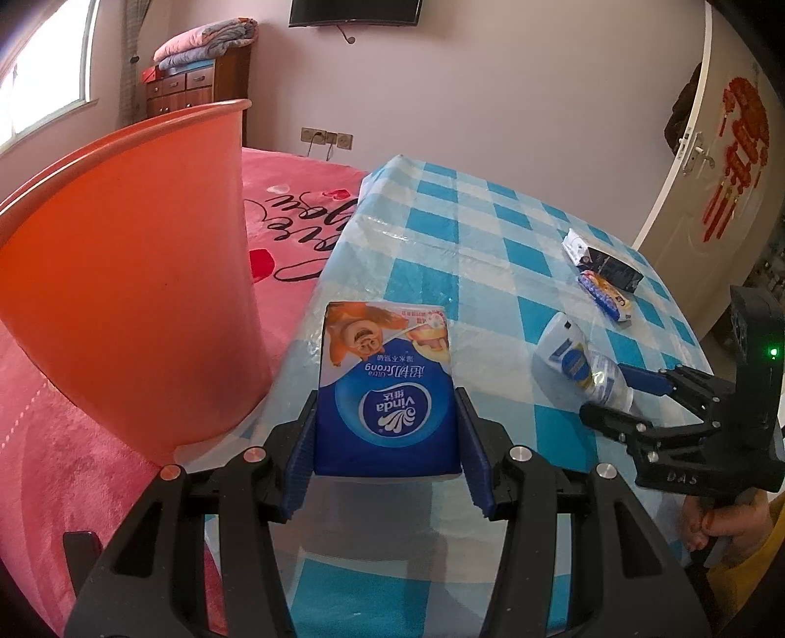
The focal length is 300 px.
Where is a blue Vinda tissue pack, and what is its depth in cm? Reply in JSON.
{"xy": [386, 388], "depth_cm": 10.9}
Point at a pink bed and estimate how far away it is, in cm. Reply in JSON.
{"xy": [304, 197], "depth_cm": 54.7}
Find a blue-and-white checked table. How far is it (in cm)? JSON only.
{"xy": [491, 236], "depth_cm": 32.3}
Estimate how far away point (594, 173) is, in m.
1.097
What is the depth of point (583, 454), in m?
0.153
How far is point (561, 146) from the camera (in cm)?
109.0
